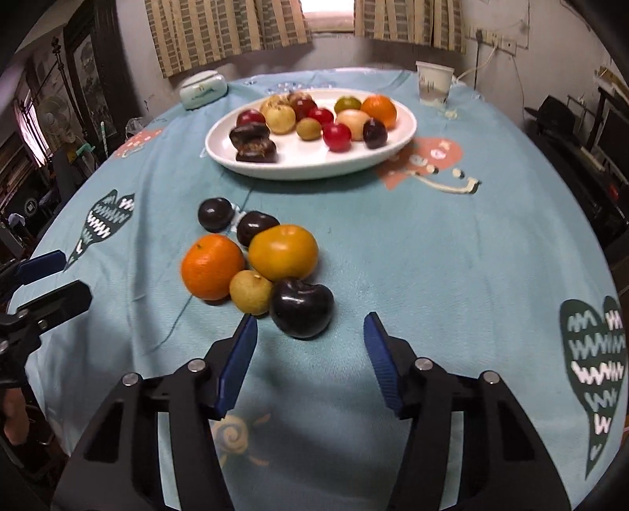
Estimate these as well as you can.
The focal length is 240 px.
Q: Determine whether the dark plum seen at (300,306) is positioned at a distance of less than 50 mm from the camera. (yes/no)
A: No
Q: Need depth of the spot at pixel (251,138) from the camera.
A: The camera is 232 mm from the spot at pixel (251,138).
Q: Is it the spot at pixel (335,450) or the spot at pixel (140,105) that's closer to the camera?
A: The spot at pixel (335,450), I think.
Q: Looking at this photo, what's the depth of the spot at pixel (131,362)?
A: Roughly 127 mm from the viewpoint.
